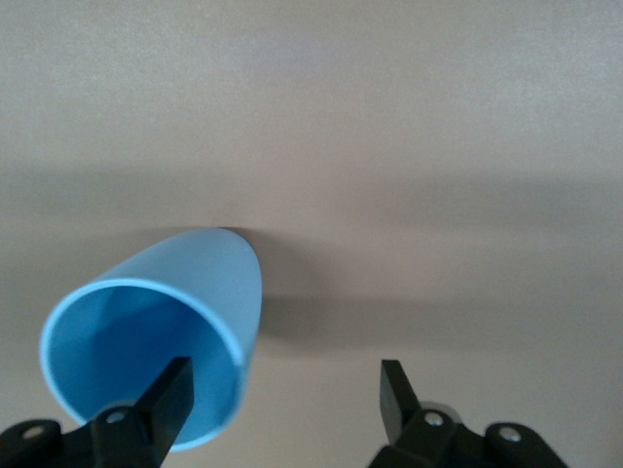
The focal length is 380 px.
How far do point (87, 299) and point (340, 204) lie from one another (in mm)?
139

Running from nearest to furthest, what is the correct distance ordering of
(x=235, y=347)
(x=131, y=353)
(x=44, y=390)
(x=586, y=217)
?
(x=235, y=347), (x=131, y=353), (x=586, y=217), (x=44, y=390)

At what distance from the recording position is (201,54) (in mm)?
206

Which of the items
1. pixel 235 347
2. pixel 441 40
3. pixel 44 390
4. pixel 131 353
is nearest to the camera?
pixel 235 347

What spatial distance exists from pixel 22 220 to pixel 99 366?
13.7 cm

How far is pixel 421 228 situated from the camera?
0.23m

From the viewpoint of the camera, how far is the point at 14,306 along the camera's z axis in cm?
25.8

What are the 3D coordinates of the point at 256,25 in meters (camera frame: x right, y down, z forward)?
(-0.031, -0.112, 0.201)

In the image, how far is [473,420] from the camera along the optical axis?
0.884 ft

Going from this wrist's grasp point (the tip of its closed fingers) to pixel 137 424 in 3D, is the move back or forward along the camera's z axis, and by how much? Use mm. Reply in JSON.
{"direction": "back", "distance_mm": 56}

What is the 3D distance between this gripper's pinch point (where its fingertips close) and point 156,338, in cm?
7.8

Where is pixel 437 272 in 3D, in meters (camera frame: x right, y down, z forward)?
(0.078, 0.023, 0.237)

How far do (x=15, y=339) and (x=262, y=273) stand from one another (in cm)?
18.8

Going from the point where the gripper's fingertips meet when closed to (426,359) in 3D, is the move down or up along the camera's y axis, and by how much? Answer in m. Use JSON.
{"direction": "down", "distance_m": 0.025}

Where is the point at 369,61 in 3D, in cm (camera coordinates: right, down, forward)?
(3.0, -9.4, 20.4)

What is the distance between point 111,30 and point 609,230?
310 mm

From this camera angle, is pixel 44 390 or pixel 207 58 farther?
pixel 44 390

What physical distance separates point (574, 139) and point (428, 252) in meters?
0.10

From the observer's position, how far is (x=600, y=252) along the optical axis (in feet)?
0.75

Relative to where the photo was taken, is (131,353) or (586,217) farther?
(586,217)

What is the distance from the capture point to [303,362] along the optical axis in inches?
10.27

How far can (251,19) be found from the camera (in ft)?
0.66

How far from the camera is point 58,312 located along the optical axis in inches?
5.39

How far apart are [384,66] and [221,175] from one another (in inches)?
4.38

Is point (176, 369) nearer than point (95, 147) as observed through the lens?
Yes

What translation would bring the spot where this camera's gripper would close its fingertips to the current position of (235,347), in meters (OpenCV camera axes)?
(-0.017, -0.020, -0.030)

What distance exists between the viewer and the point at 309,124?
0.704ft
